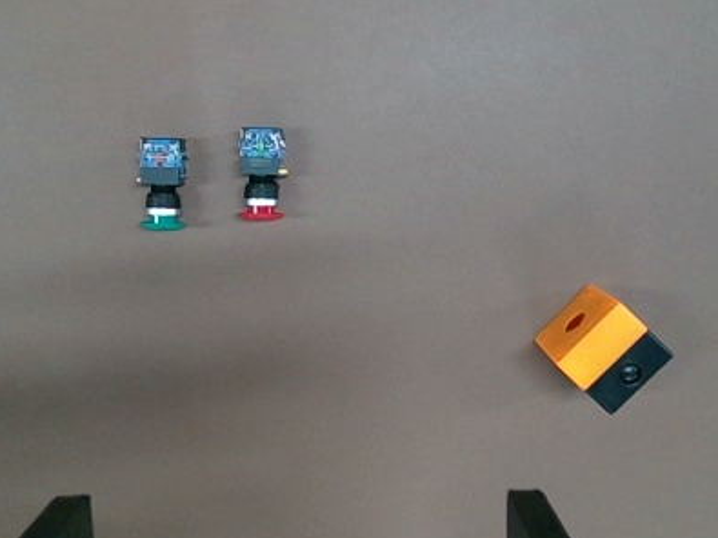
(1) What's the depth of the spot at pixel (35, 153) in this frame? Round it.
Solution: 62 cm
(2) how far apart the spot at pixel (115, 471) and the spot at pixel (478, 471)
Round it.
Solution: 35 cm
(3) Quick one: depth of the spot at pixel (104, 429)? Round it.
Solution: 67 cm
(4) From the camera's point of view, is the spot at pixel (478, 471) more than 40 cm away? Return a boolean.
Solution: True
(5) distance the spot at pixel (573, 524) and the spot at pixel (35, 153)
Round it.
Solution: 61 cm
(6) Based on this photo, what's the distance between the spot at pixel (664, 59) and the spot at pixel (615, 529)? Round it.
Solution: 44 cm
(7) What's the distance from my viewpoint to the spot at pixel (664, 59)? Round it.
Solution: 60 cm
